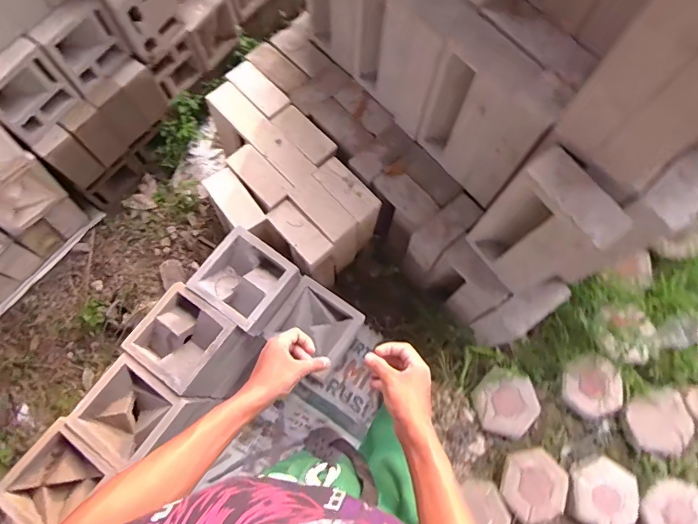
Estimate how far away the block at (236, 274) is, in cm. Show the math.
Endpoints: (211, 253), (280, 306)
Actual size ≈ 22.7 cm
Size in the image = √((280 − 211)² + (306 − 253)²) = 87 px
Focal length ≈ 430 px
Distance from the camera = focal length × actual size ÷ size in the image = 430 × 22.7 ÷ 87 = 112.2 cm
